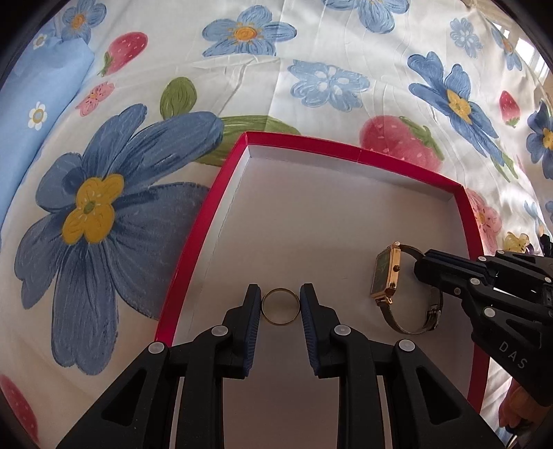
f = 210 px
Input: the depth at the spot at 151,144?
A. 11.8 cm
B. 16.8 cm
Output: B
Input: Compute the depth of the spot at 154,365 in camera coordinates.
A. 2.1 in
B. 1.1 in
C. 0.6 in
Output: A
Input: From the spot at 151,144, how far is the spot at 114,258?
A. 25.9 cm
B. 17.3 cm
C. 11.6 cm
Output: C
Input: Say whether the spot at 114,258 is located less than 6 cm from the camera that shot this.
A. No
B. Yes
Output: A
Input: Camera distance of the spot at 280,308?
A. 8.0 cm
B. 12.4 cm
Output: B
